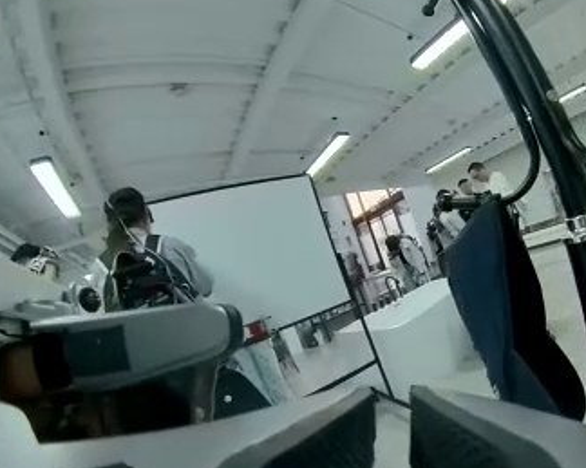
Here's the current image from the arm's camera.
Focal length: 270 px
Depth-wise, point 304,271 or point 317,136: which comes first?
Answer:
point 304,271
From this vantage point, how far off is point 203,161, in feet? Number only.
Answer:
12.2
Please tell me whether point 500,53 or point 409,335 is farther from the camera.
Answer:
point 409,335
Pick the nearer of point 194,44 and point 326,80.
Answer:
point 194,44
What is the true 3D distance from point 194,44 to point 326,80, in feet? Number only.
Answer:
4.5
